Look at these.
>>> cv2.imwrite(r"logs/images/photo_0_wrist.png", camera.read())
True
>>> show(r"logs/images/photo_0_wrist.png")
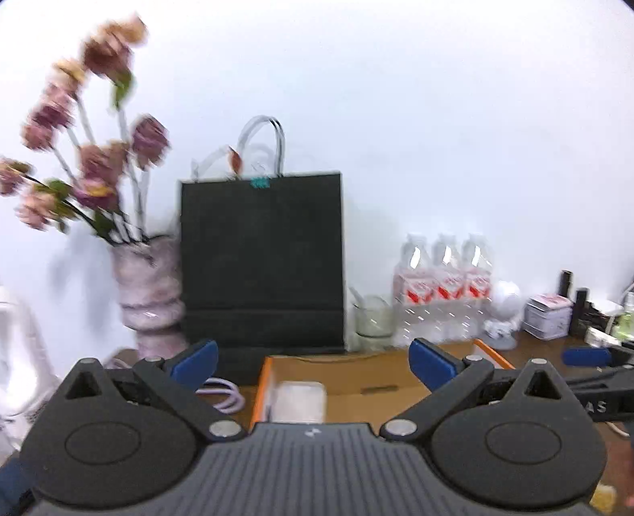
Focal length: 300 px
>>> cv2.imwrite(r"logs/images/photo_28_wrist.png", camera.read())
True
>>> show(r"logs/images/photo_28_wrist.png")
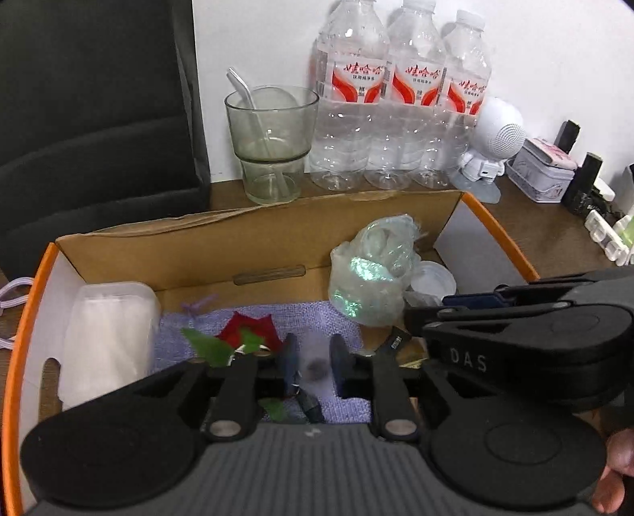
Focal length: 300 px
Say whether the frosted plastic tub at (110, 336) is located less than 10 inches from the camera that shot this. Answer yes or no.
yes
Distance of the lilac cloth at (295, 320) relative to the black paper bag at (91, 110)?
around 8.3 inches
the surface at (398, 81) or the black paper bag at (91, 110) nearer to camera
the black paper bag at (91, 110)
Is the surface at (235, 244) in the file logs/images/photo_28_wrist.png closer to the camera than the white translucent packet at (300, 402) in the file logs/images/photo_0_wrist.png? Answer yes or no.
yes
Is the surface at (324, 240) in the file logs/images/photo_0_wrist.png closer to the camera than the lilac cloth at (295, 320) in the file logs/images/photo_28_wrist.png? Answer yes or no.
no
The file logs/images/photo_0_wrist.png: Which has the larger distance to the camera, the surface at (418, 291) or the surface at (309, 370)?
the surface at (418, 291)
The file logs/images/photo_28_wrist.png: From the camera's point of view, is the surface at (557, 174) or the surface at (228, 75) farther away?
the surface at (557, 174)
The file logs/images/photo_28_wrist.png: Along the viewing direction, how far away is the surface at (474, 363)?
around 3.5 inches
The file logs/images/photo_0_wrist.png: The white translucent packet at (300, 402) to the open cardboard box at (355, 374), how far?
around 4.0 inches
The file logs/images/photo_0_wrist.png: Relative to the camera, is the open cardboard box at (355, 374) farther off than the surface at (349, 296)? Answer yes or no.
no
